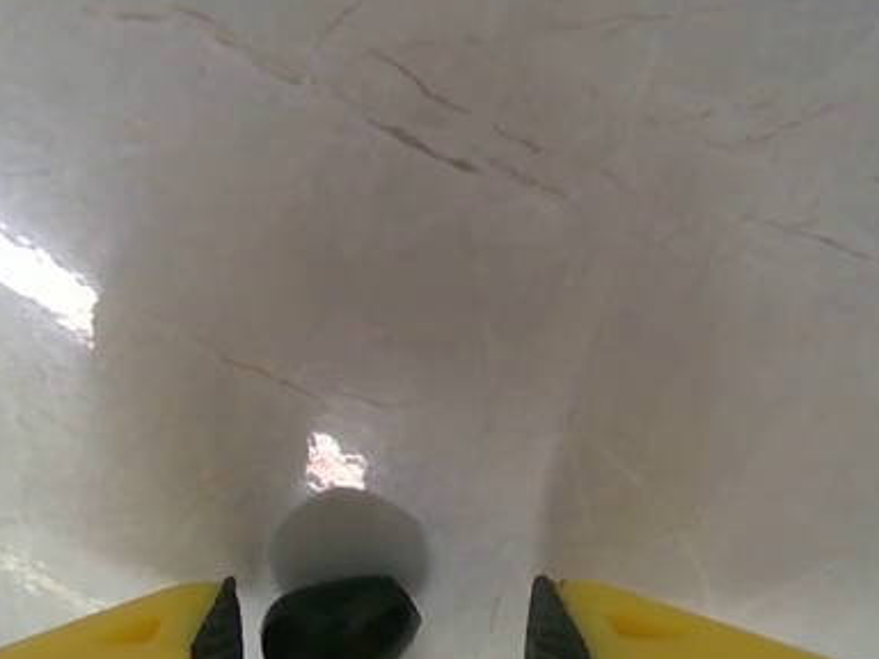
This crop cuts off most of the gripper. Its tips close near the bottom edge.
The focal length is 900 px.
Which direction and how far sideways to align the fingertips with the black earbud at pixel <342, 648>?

The left/right displacement of the black earbud at pixel <342, 648> relative to the tool tip is 0.4 cm left.

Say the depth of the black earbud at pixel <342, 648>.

The camera sees the black earbud at pixel <342, 648> at a depth of 9.1 cm.

